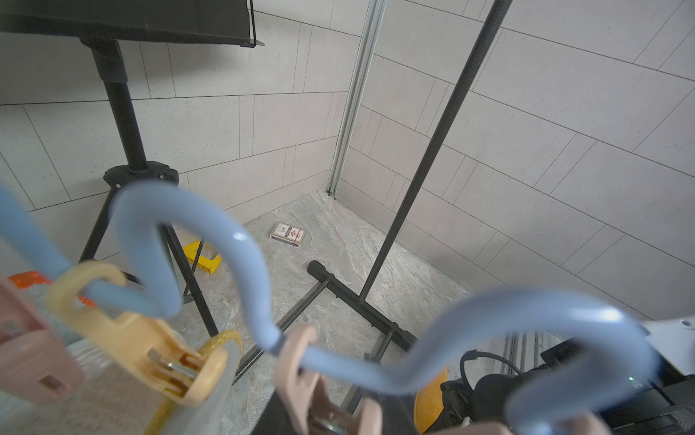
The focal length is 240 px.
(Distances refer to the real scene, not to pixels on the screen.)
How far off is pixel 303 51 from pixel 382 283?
1.923 feet

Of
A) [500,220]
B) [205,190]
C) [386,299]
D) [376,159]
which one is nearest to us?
[205,190]

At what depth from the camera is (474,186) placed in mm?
694

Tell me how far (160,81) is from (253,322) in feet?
1.603

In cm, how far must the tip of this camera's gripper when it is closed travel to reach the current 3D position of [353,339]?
47.6

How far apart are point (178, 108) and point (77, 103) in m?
0.130

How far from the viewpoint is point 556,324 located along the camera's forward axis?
0.051 metres

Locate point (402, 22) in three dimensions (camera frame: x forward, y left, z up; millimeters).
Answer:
(664, -178, 527)

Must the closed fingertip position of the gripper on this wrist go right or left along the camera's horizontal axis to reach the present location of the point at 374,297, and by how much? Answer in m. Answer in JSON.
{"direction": "right", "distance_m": 0.096}

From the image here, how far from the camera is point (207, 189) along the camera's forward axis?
1.858 feet

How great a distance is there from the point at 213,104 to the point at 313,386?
1.786 ft

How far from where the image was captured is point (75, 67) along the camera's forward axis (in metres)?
0.318

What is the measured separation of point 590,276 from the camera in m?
0.607

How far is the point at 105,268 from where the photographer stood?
84mm

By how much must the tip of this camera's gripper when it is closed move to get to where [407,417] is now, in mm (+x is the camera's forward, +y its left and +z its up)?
(-26, -20, -1)

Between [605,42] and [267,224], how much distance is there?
0.847m

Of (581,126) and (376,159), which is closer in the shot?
(581,126)

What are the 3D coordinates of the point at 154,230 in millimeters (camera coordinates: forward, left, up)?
(61, 47, 0)

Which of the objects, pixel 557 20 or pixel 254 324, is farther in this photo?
pixel 557 20

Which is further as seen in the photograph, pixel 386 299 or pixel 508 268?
pixel 508 268

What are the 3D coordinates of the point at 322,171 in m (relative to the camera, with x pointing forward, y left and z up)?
(0.907, 0.059, 0.197)

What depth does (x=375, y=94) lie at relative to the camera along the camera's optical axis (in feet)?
2.539

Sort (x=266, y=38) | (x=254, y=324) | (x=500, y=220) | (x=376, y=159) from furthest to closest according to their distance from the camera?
1. (x=376, y=159)
2. (x=500, y=220)
3. (x=266, y=38)
4. (x=254, y=324)

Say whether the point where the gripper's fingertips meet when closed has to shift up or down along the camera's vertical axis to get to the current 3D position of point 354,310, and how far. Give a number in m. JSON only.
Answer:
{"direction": "down", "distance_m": 0.137}

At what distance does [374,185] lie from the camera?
0.893 metres

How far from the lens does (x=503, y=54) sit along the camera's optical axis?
0.566m

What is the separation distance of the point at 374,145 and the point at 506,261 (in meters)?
0.532
